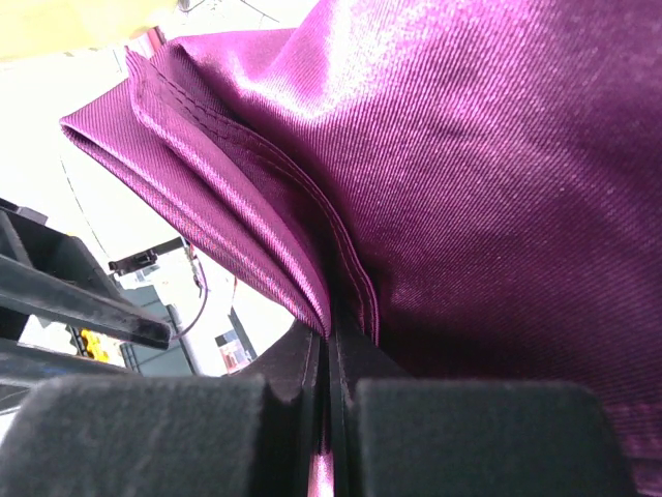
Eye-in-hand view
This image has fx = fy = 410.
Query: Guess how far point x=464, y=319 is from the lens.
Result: 9 centimeters
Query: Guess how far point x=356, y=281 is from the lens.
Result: 11 centimeters
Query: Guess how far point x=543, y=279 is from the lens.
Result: 7 centimeters
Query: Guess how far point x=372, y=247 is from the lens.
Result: 10 centimeters
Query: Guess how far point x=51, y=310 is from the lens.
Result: 9 centimeters
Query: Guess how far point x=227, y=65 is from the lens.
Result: 10 centimeters
